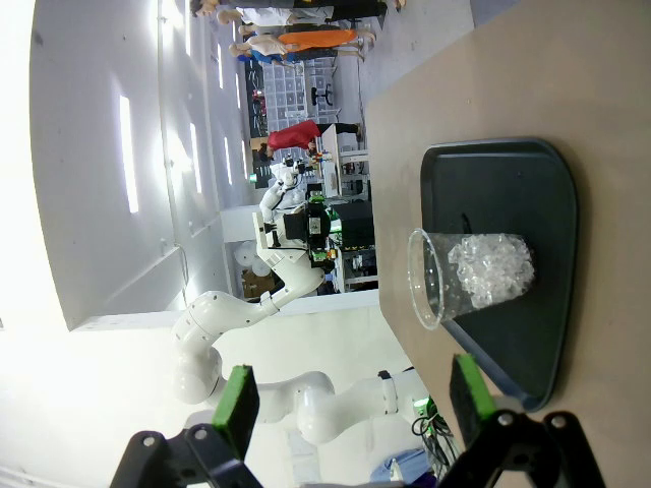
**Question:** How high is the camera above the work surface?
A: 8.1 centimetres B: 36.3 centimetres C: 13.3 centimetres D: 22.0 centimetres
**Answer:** D

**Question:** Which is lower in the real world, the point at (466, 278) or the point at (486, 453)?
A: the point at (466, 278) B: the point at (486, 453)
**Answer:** A

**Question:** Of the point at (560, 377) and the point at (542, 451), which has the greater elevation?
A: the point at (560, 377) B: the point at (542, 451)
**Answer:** B

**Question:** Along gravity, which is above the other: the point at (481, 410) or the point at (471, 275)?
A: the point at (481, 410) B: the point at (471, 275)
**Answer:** A

